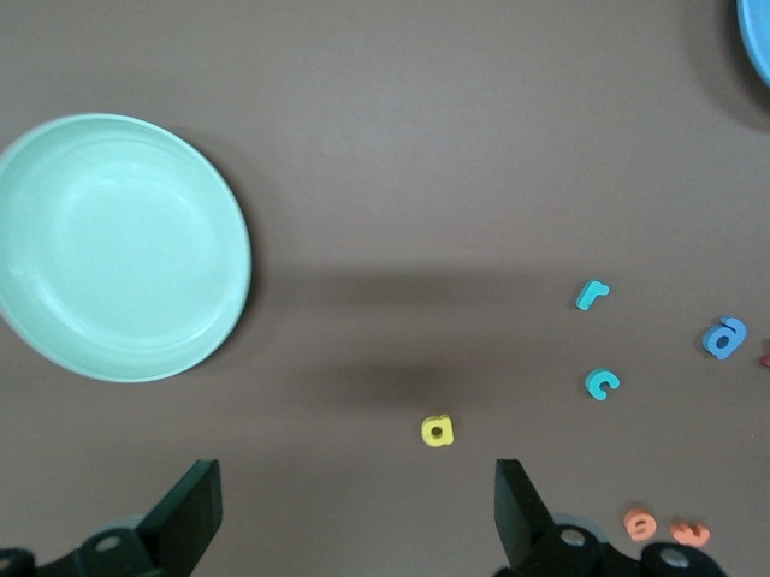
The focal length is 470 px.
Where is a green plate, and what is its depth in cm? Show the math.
Pixel: (126, 255)
Edges: (125, 117), (125, 381)
Apparent span = 381 - 117 = 264 px
Actual span ≈ 19.6 cm
Distance from the camera = focal length * actual span / apparent span = 470 * 19.6 / 264 = 34.9 cm
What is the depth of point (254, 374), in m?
0.38
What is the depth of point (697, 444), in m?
0.40
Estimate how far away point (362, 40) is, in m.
0.33
